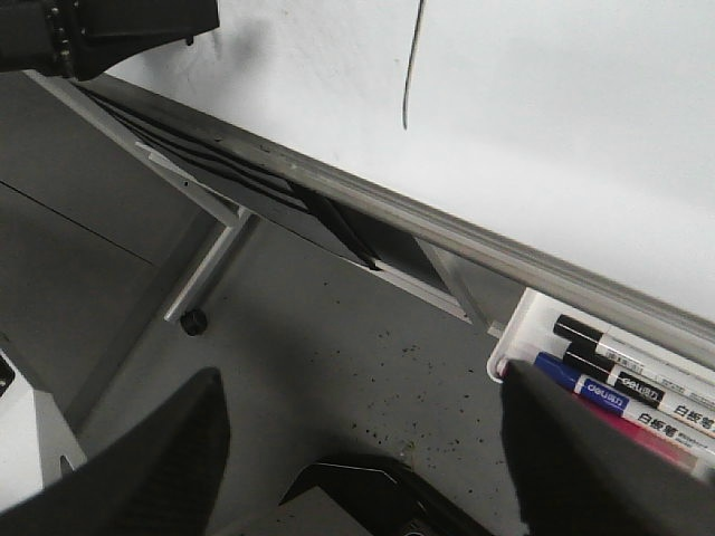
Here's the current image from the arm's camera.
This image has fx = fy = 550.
I want to know how far pixel (x=660, y=334) is from the camera. (Unit: cm)
Answer:
Roughly 23.1 centimetres.
Find the distance between pixel (x=136, y=155) and the camera. (Unit: cm)
Answer:
Approximately 106.0 centimetres.
How far from the camera would you say pixel (x=566, y=504) is, in cm?
Answer:
8.2 centimetres from the camera.
In this picture, how far from the camera is pixel (x=644, y=394), in cm?
Answer:
Close to 35.1 centimetres.
How far apart, point to point, are pixel (x=301, y=484) and pixel (x=136, y=155), in cm?
Answer:
Around 69.1 centimetres, point to point.
Pixel (x=258, y=288): less than 60 centimetres from camera?
Answer:
nope
